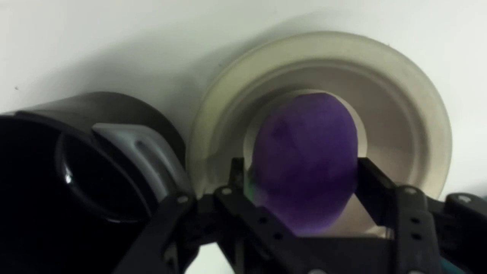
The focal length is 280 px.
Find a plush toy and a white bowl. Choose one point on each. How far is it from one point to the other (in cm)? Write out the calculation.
Plush toy: pixel (306, 148), depth ≈ 14.1 cm
White bowl: pixel (331, 47), depth ≈ 14.5 cm
Gap across the image ≈ 5.4 cm
Depth gap = 14.5 - 14.1 = 0.4 cm
Straight-line distance = √(gap across the image² + depth gap²) = √(5.4² + 0.4²) = 5.4 cm
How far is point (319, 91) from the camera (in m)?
0.184
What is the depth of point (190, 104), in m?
0.196
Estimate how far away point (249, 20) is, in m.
0.179
